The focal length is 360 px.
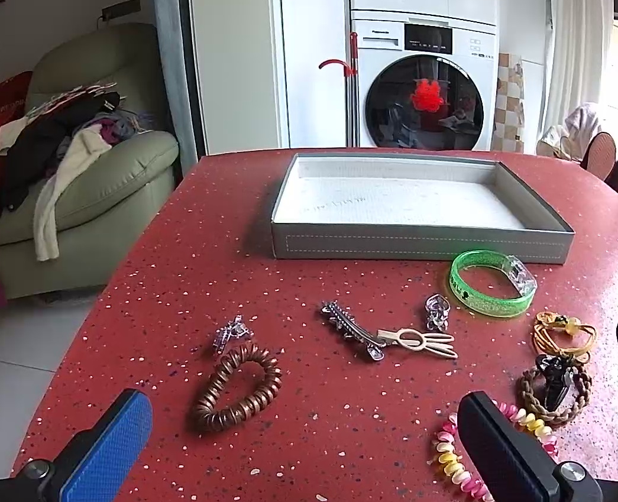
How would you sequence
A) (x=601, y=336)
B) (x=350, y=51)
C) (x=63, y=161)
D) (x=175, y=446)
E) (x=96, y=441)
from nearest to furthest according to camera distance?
1. (x=96, y=441)
2. (x=175, y=446)
3. (x=601, y=336)
4. (x=63, y=161)
5. (x=350, y=51)

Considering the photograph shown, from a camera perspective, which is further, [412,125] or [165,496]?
[412,125]

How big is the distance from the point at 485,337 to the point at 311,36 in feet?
4.480

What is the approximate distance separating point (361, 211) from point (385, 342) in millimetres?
189

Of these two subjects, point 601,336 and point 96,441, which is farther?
point 601,336

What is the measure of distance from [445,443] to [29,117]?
1.370 meters

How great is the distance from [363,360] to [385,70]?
4.360ft

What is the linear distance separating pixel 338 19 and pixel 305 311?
1.341m

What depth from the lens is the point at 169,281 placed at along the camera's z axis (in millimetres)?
308

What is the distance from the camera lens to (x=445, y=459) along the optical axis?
15.1cm

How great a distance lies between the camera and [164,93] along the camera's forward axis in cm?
128.7

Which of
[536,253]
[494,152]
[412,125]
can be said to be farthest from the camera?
[412,125]

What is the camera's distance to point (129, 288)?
30.0cm

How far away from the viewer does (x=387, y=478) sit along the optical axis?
0.494ft

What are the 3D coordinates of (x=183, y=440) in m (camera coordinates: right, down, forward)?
(-0.070, 0.104, 0.174)

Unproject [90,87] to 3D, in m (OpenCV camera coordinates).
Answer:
(-0.789, -0.625, 1.072)

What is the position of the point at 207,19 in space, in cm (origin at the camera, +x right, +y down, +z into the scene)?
(-31.3, -74.3, 96.0)

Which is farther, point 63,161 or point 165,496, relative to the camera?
point 63,161

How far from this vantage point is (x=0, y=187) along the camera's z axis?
81.3 cm

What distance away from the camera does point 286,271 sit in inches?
12.11

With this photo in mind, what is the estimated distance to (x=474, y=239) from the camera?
0.294m

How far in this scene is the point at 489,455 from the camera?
7.8 centimetres

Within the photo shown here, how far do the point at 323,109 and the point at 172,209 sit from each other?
112.8cm
